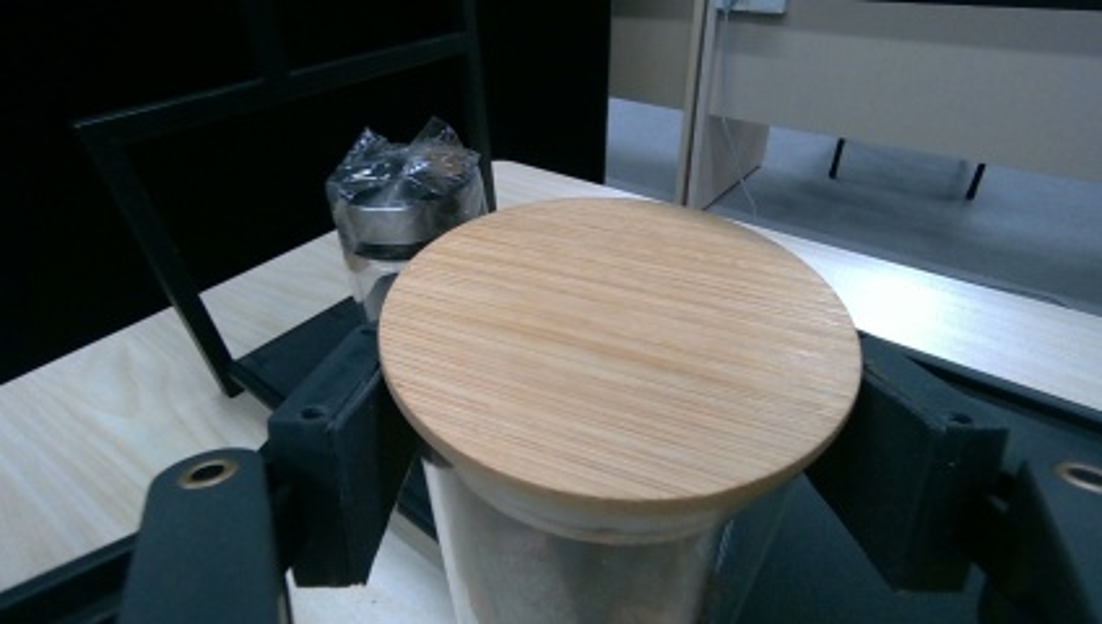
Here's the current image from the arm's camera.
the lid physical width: 52 mm
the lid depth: 65 mm
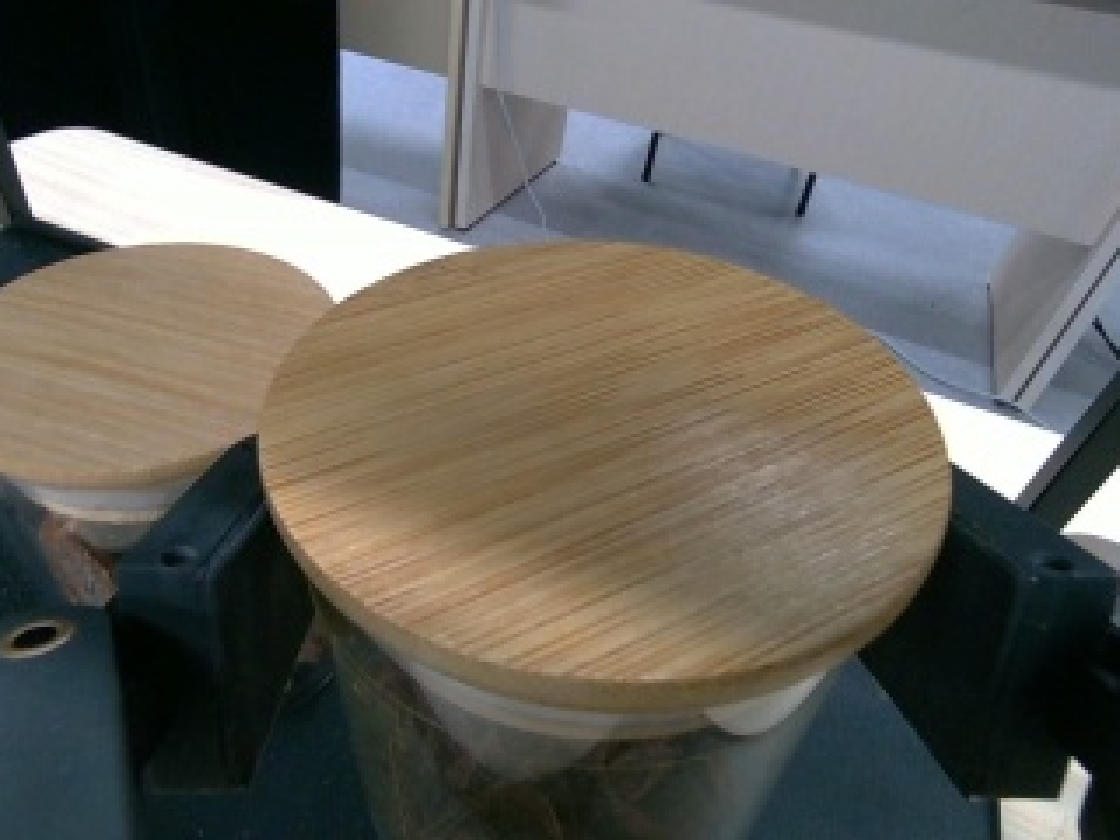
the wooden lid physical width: 55 mm
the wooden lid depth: 61 mm
